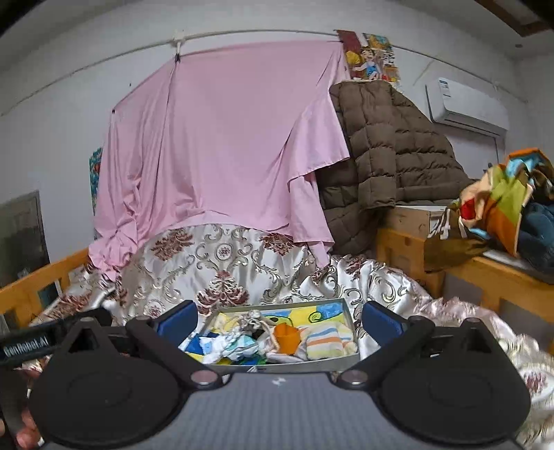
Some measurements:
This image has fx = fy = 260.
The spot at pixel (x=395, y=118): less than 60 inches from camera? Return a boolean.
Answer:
True
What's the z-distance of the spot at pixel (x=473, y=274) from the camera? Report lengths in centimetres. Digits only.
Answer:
40.7
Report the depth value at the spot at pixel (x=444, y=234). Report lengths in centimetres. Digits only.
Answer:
47.9
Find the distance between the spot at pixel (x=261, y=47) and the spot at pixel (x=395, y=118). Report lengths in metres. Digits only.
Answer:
0.845
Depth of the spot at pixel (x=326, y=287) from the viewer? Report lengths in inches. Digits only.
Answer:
31.2
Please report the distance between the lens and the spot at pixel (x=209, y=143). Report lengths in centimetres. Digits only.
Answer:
112.3
